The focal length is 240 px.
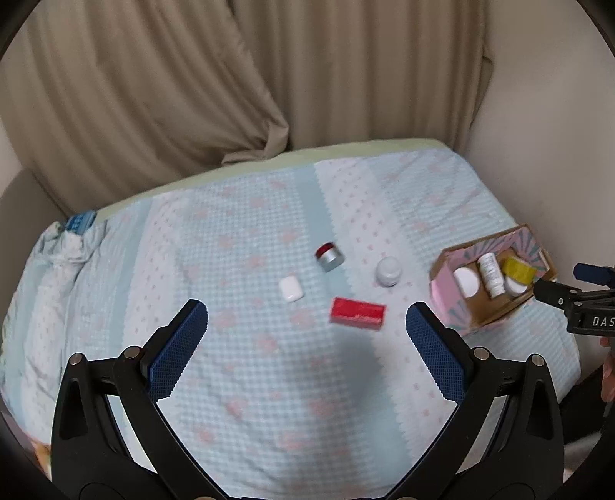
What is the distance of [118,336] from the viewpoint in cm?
45.9

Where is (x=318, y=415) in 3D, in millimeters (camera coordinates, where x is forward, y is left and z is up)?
(361, -24, -326)

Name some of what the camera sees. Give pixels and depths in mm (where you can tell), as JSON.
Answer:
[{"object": "pink-walled cardboard box", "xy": [454, 308], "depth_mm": 393}, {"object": "clear white jar", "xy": [389, 271]}, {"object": "red box", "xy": [358, 314], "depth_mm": 443}, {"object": "red lid", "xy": [325, 249], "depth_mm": 537}, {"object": "bed", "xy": [250, 385], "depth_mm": 403}, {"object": "white earbud case", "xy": [291, 289], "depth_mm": 528}]

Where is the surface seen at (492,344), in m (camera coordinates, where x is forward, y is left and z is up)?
(0.379, -0.427, -0.232)

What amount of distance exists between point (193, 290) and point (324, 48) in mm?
831

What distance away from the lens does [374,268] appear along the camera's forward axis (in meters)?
0.548

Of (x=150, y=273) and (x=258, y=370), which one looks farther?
(x=150, y=273)

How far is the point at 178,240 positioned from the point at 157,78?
54.1 cm

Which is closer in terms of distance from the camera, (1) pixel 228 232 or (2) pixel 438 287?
(2) pixel 438 287

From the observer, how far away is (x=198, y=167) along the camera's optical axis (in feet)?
2.863

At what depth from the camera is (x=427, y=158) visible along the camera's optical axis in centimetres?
77.5

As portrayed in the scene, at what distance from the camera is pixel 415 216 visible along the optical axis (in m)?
0.630

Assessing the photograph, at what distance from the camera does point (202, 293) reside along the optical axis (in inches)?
21.07

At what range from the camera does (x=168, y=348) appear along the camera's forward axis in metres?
0.071

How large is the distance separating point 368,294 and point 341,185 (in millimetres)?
359

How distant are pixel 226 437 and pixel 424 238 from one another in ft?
2.184

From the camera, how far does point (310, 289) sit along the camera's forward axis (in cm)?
53.1

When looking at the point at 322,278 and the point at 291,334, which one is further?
the point at 322,278
